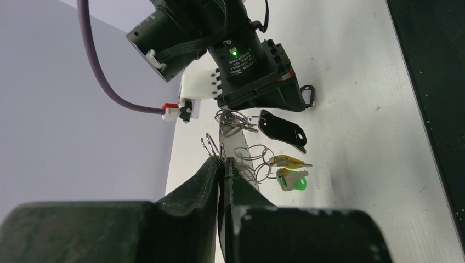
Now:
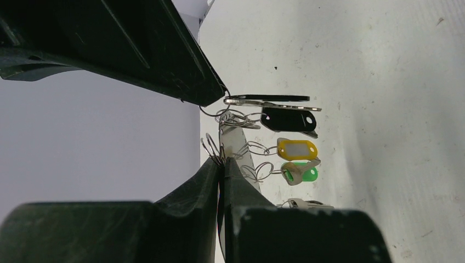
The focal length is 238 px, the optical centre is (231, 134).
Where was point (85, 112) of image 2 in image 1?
[53, 131]
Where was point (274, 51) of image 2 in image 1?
hidden
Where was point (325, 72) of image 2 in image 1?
hidden
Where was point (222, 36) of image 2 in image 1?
hidden
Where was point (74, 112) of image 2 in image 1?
[41, 128]
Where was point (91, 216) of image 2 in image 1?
on the gripper
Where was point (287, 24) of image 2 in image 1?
hidden
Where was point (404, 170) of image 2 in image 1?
hidden
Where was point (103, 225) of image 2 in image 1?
on the gripper
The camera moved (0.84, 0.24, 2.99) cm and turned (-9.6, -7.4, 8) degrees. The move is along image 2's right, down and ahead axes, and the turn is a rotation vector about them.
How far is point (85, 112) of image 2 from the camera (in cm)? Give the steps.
Match in image 1: (53, 131)
Lens distortion: small
Corrected for the turn = (53, 131) rotated by (9.6, 7.4, -8) degrees = (94, 114)
Disparity in x = 94 − 85 = 9 px, too small to triangulate
Depth by eye ≈ 68.5 cm
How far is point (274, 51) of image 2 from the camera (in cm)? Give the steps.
Match in image 1: hidden, so can't triangulate
Depth by eye ≈ 44.5 cm
